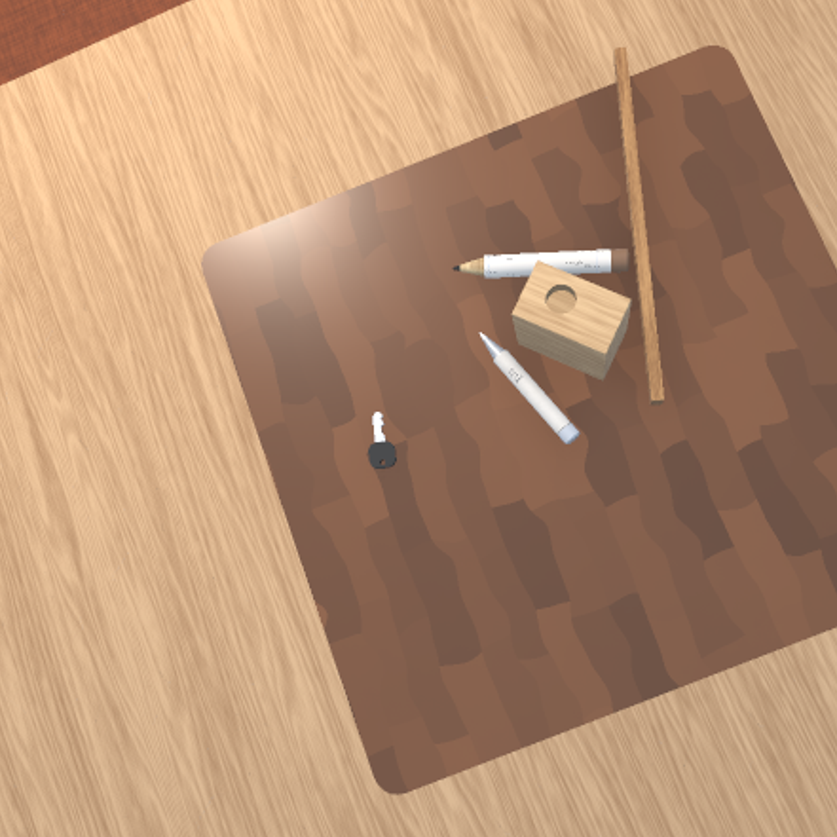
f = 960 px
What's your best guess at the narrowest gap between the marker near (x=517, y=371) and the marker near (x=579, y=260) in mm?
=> 39 mm
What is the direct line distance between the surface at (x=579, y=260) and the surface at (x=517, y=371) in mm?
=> 87 mm
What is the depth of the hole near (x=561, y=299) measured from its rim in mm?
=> 11 mm
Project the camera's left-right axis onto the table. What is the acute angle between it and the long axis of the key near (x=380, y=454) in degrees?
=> 84 degrees
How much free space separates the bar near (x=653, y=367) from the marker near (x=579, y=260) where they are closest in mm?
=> 5 mm
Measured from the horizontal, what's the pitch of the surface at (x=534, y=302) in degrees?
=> 0 degrees
